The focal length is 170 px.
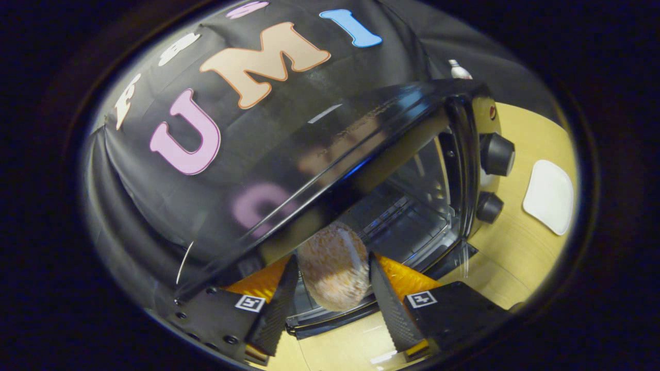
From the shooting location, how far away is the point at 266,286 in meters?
0.080

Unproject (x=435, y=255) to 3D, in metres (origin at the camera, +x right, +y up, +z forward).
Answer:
(0.118, -0.083, 0.156)

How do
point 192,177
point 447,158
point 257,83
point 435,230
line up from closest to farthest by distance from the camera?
point 447,158 → point 435,230 → point 257,83 → point 192,177

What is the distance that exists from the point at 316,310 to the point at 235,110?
609 mm

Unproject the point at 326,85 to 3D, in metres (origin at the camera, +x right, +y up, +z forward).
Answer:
(-0.025, 0.408, 0.457)

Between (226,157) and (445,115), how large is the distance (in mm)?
600

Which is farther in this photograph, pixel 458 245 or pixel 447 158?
pixel 458 245

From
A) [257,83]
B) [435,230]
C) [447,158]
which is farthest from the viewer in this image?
[257,83]

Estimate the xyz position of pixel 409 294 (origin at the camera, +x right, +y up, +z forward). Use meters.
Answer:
(0.041, -0.064, 0.069)

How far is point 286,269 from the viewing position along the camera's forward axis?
106mm

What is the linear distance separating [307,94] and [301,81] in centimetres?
5.8

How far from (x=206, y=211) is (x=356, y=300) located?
27.37 inches

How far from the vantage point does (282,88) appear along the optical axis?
16.59 inches

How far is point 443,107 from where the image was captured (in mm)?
62

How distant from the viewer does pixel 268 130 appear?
484mm

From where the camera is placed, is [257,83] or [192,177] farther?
[192,177]

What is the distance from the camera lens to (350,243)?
0.395 ft

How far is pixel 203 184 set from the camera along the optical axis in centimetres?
49.5

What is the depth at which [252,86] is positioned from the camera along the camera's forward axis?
381 millimetres

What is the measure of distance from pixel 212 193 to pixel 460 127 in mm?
701

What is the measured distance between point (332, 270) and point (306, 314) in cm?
14.3

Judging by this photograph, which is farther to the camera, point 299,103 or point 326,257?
point 299,103

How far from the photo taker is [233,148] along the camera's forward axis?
0.475 metres
